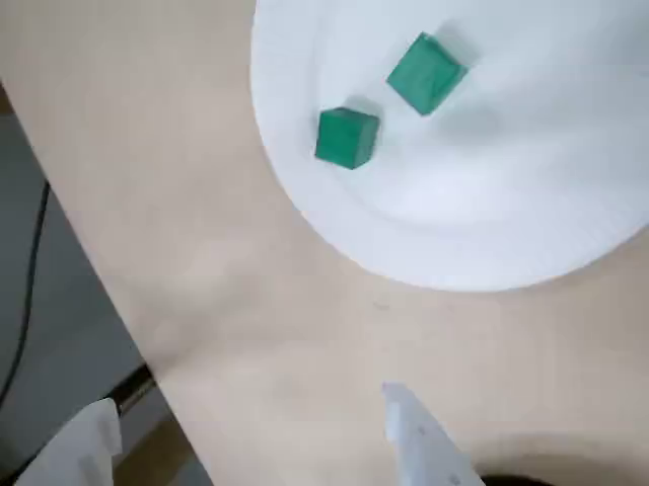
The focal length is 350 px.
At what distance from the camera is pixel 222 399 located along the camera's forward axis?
0.298 metres

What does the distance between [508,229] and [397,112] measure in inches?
2.62

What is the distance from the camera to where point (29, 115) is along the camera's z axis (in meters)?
0.254

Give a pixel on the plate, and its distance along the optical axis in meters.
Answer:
(528,204), 0.137 meters

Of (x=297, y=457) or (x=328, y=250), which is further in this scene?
(x=297, y=457)

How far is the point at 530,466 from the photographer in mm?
196

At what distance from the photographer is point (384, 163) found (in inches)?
6.24

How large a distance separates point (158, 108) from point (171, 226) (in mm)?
73

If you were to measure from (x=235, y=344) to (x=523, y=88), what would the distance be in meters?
0.222

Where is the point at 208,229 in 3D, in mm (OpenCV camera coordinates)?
(-56, -23, 225)

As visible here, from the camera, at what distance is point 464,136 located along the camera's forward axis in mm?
140

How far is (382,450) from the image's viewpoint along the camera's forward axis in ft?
0.786

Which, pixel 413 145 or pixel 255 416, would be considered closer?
pixel 413 145

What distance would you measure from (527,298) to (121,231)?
260 millimetres

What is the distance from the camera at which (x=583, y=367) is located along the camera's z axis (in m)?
0.161

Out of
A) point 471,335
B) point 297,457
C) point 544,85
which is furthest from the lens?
point 297,457

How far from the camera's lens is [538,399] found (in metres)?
0.176

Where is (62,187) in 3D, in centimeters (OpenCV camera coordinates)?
(-17.9, -6.0, 27.1)
